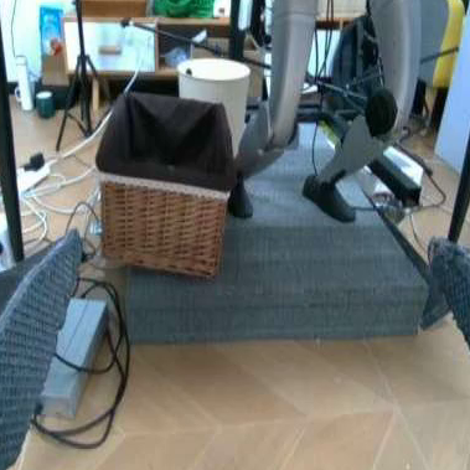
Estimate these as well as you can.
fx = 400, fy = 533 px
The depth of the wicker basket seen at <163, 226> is 95 centimetres.
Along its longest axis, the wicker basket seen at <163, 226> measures 28 centimetres.
